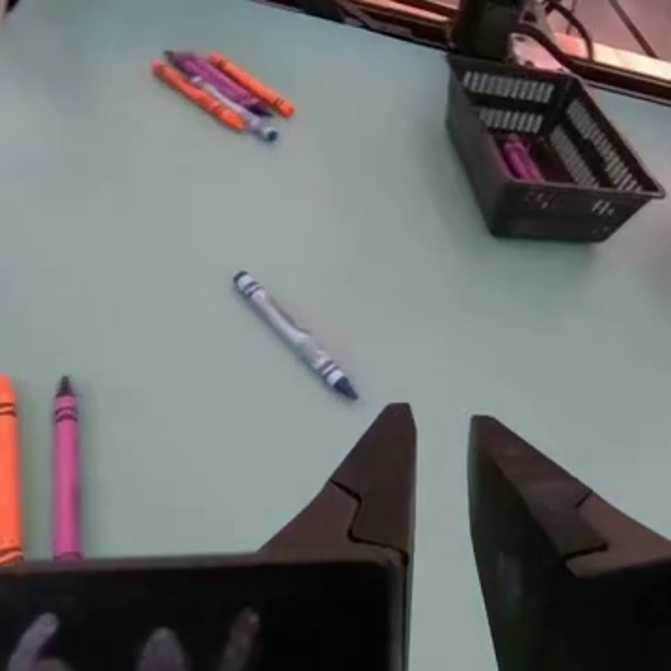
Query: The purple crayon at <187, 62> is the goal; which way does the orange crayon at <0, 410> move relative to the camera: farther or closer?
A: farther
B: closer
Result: A
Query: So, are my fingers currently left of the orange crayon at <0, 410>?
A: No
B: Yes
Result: A
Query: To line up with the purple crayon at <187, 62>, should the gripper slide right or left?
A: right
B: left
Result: B
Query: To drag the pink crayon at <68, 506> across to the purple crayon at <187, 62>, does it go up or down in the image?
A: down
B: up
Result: B
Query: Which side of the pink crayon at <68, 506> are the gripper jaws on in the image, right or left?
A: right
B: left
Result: A
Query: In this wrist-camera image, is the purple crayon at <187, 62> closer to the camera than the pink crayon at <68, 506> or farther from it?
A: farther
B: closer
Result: A
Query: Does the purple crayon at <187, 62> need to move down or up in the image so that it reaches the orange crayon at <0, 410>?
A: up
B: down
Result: B
